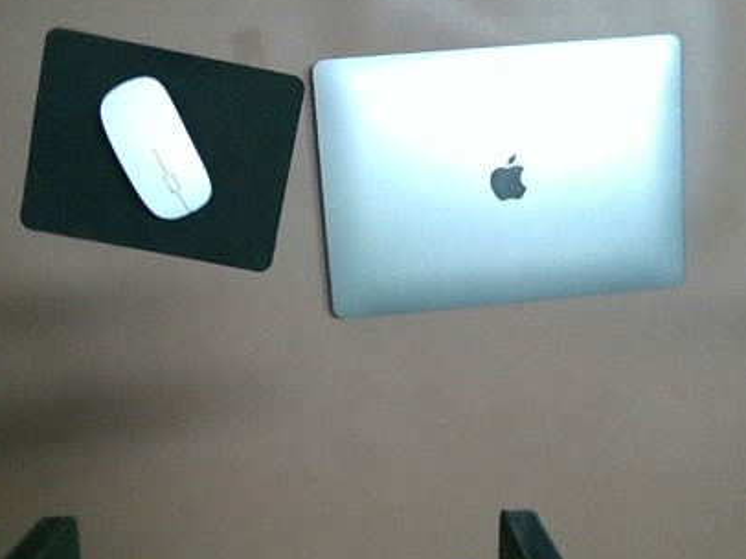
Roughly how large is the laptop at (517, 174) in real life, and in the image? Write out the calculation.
True size ≈ 30.1 cm
Edges: (322, 189), (680, 163)
Size in pixels = √((680 − 322)² + (189 − 163)²) = 359 px
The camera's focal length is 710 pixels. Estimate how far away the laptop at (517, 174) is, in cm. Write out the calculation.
Depth = focal length × true size ÷ size in pixels = 710 × 30.1 ÷ 359 = 59.5 cm
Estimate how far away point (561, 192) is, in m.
0.592
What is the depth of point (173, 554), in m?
0.626
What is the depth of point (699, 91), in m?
0.593
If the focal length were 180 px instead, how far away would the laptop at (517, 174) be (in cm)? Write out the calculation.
Depth = focal length × true size ÷ size in pixels = 180 × 30.1 ÷ 359 = 15.1 cm
